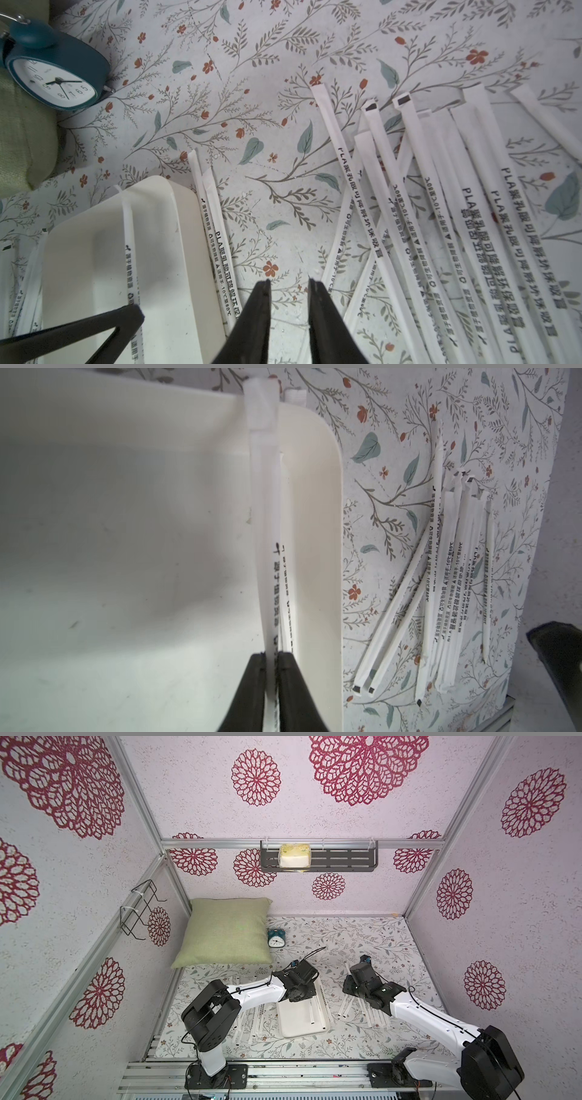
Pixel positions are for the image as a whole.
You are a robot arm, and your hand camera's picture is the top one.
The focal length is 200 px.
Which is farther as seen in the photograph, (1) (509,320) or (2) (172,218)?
(2) (172,218)

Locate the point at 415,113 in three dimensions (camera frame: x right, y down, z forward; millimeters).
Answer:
(112, -53, 178)

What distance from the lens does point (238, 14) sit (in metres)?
0.260

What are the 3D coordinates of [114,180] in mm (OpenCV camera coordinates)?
(-235, 2, 276)

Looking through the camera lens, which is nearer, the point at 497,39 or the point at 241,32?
the point at 497,39

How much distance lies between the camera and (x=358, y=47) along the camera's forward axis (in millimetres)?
208

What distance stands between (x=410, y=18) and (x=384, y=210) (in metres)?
0.176

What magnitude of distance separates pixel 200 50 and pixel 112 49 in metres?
0.177

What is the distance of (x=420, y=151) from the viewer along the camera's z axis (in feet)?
0.570

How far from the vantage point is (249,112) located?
0.232 meters

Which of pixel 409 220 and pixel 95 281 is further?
pixel 95 281

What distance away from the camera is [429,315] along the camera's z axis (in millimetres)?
152

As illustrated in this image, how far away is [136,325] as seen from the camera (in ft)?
0.507

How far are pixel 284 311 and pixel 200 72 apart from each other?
27.6 centimetres

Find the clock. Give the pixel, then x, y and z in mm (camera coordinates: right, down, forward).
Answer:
(53, 73), at (-300, -127, 259)

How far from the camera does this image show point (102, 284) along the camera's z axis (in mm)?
255

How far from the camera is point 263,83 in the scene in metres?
0.233

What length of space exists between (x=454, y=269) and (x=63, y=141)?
1.724 feet
